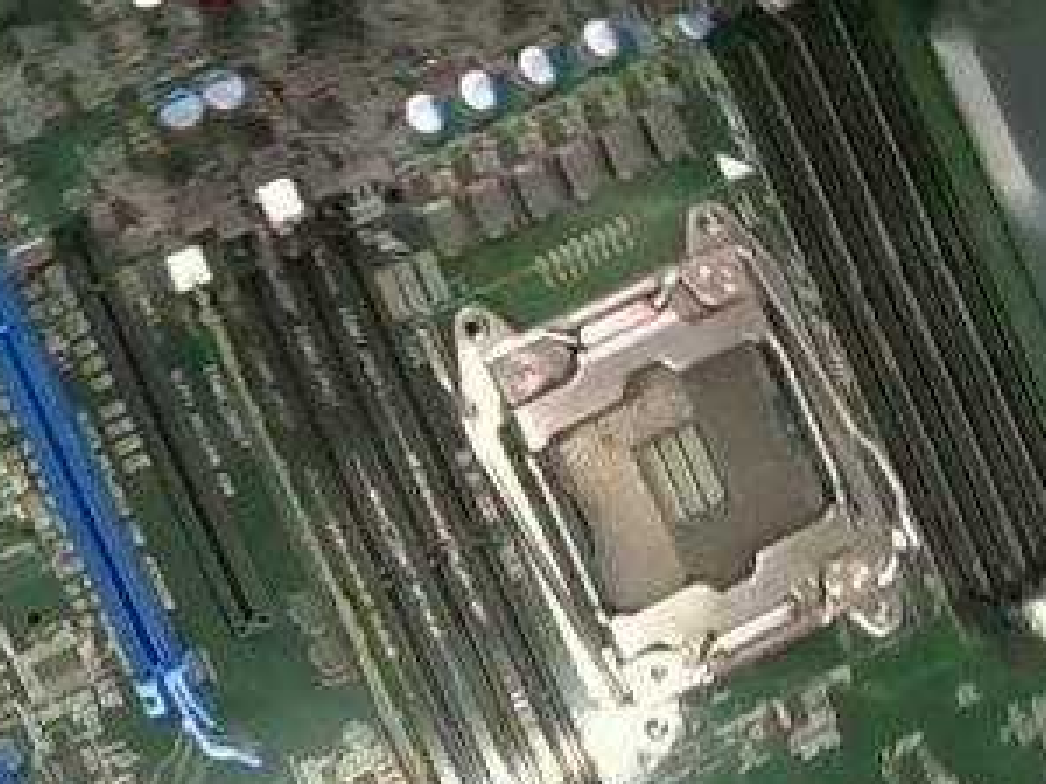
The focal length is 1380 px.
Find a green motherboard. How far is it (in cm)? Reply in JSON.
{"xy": [306, 229], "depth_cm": 28.5}
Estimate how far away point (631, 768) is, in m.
0.295
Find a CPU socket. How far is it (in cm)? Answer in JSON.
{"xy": [666, 432], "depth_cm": 29.6}
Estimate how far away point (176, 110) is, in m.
0.277
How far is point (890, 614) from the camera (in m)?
0.303
